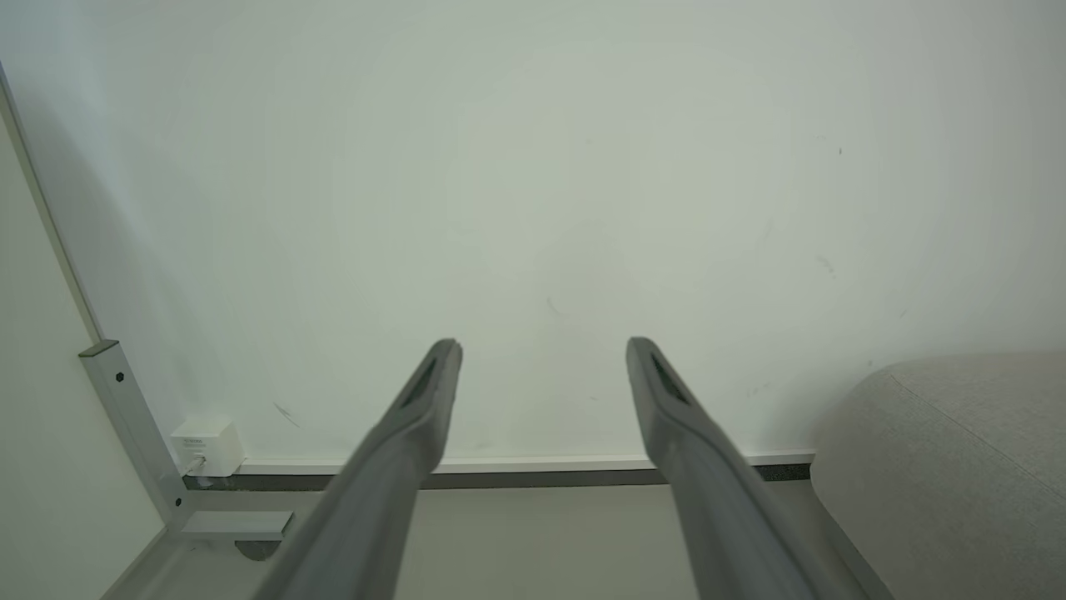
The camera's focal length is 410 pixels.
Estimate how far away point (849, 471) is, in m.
0.55
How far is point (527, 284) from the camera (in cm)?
63.3
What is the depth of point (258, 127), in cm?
54.4
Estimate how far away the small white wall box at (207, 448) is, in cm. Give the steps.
Real size ≈ 10.6 cm
Edge pixels: (205, 416), (210, 475)
Size in pixels = sqrt((210 - 205)^2 + (475 - 416)^2) = 59 px
Distance = focal length * real size / size in pixels = 410 * 10.6 / 59 = 73.7 cm
